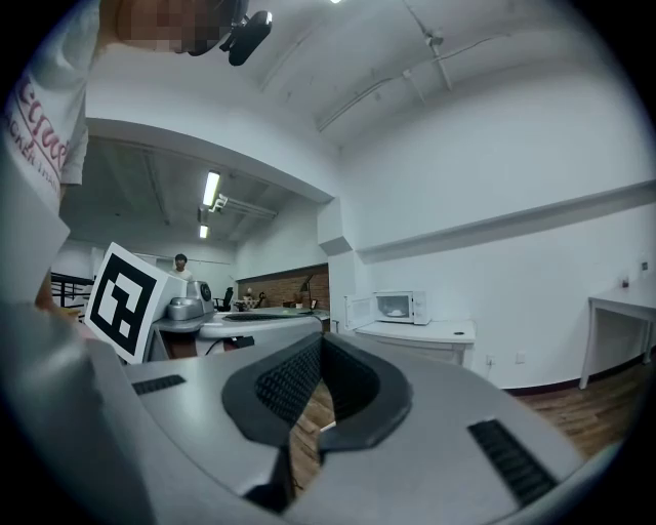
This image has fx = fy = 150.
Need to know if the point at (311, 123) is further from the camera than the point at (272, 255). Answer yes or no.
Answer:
no
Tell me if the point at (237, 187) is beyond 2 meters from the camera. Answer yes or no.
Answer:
yes
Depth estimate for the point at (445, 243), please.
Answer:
The depth is 1.19 meters.
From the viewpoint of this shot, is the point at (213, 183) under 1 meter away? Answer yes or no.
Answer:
no
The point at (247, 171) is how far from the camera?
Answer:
It's about 1.29 meters away.
